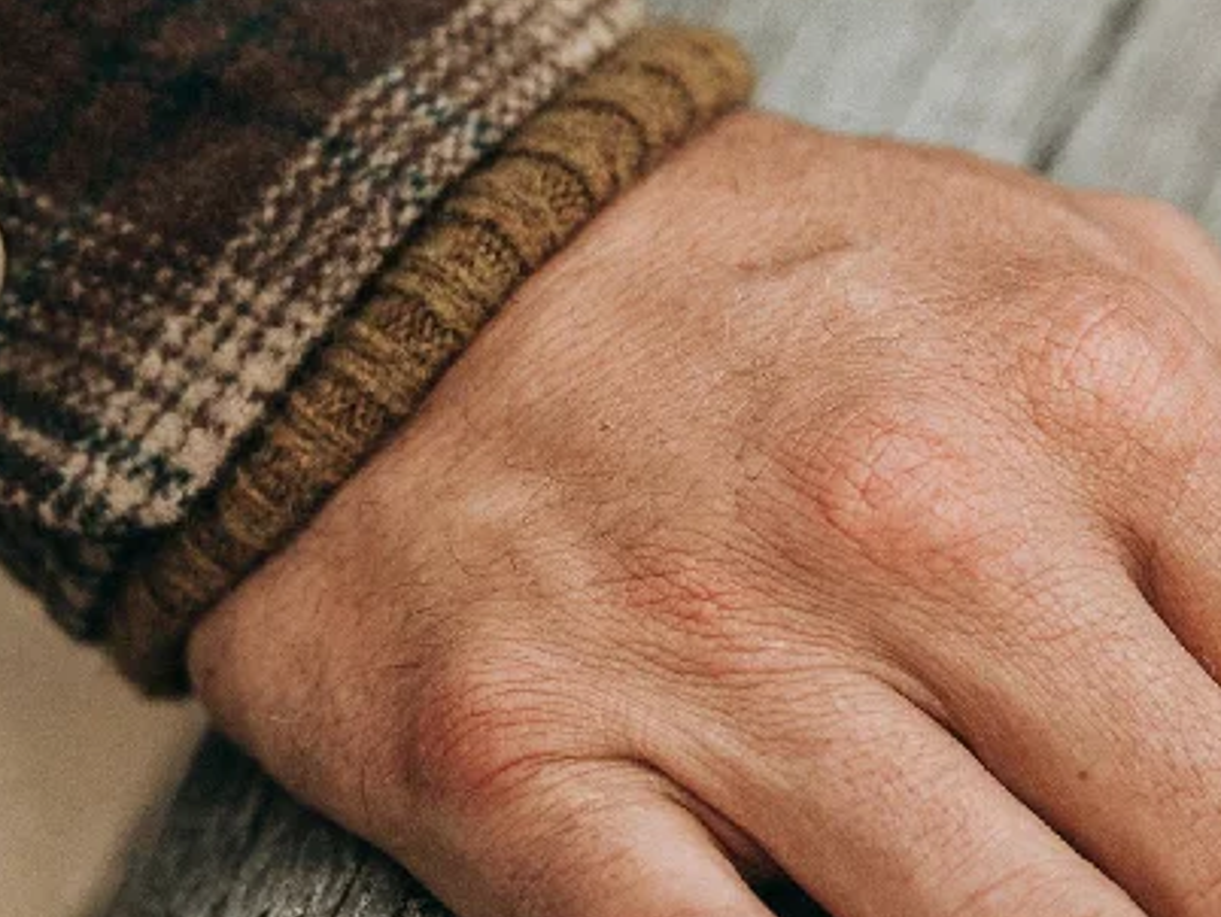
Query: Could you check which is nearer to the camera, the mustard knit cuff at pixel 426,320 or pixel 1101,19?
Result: The mustard knit cuff at pixel 426,320.
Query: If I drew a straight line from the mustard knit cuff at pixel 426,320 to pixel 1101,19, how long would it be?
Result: 148 millimetres.
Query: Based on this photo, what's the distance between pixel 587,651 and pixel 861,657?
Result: 26 millimetres.
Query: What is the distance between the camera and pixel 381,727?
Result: 325 millimetres.
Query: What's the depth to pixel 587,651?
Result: 319 millimetres.
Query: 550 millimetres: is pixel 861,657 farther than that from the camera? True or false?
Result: False.
